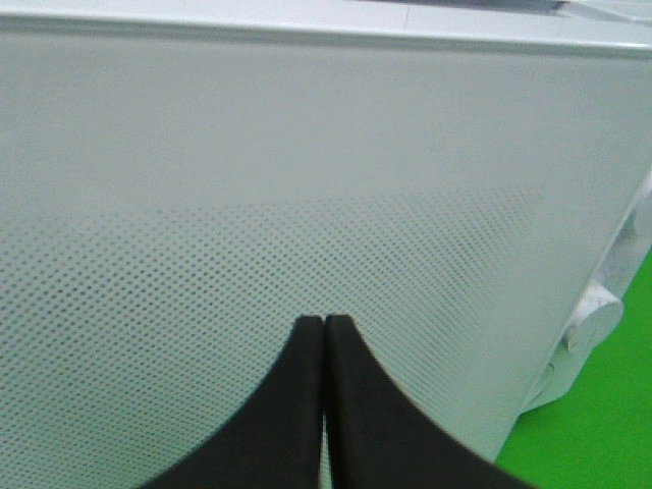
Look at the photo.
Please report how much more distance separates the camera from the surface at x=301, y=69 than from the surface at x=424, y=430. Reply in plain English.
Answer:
My estimate is 9.8 centimetres.
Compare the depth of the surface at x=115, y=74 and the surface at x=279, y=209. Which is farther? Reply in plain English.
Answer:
The surface at x=279, y=209, it's more distant.
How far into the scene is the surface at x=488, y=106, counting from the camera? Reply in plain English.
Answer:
Approximately 20.7 centimetres.
